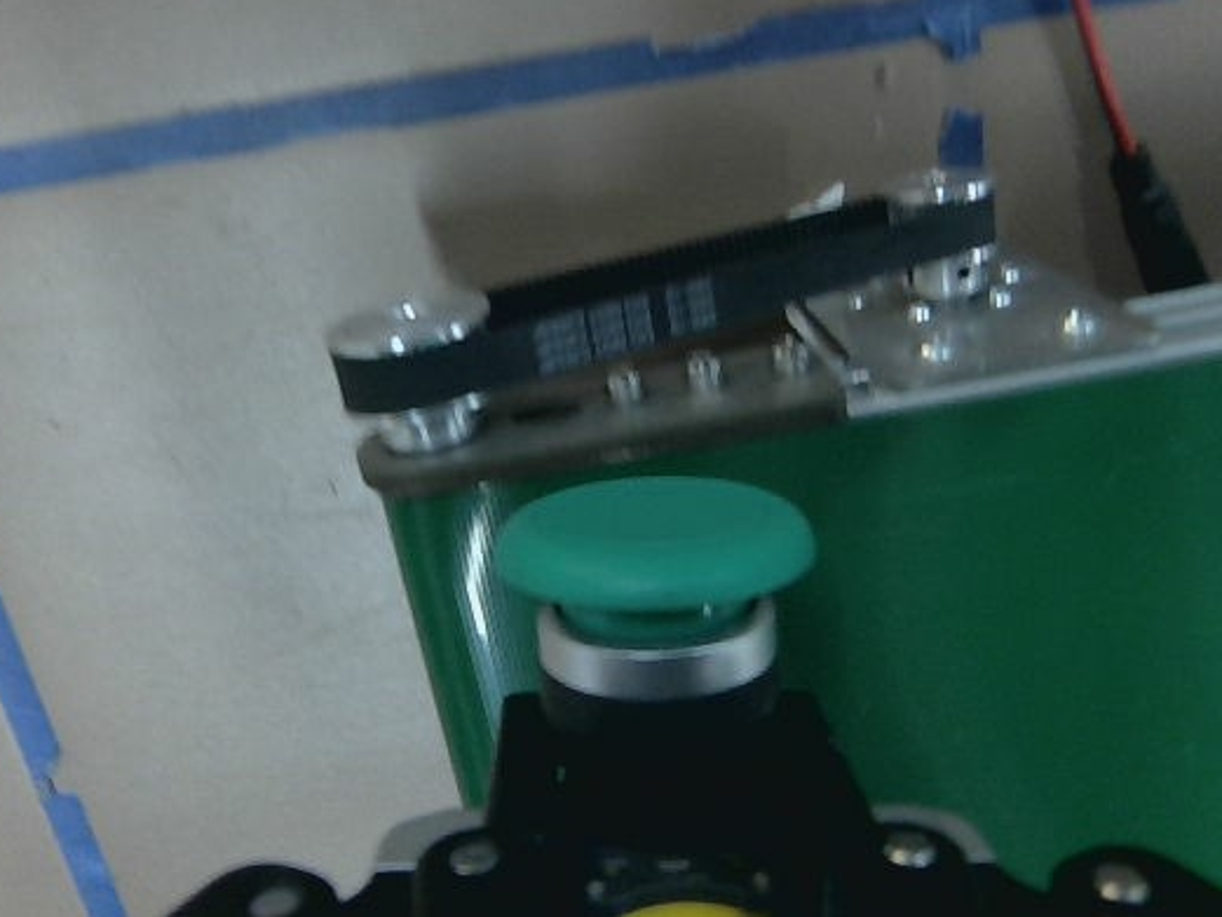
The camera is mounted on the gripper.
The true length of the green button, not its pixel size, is four centimetres.
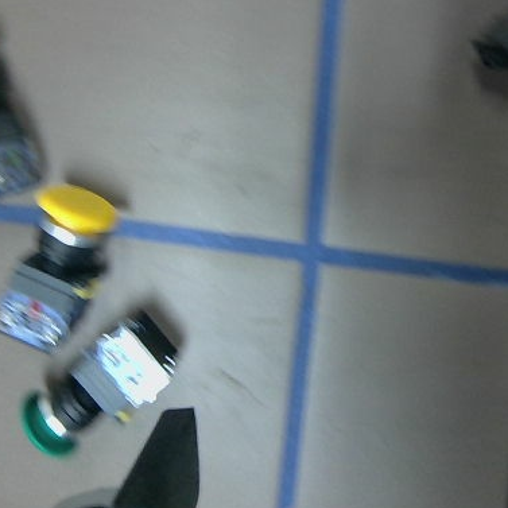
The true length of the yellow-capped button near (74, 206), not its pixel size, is four centimetres.
